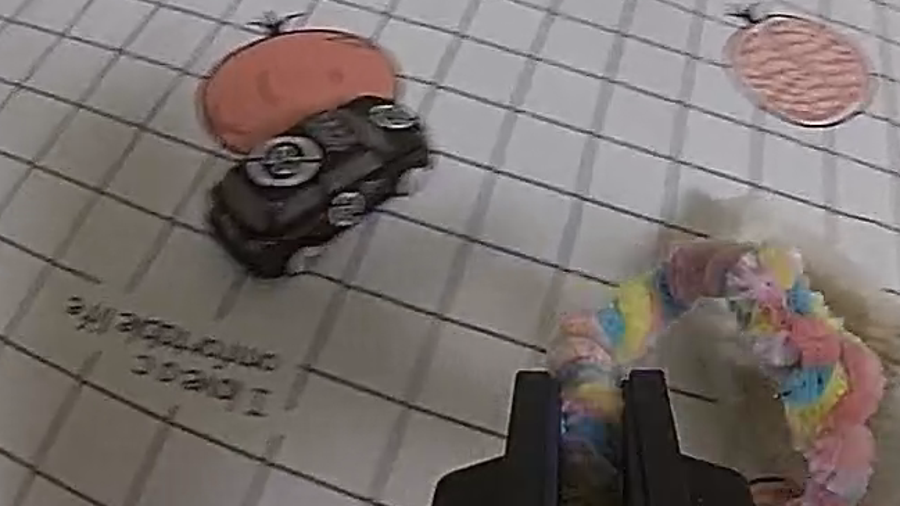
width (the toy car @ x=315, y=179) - 3.2 cm
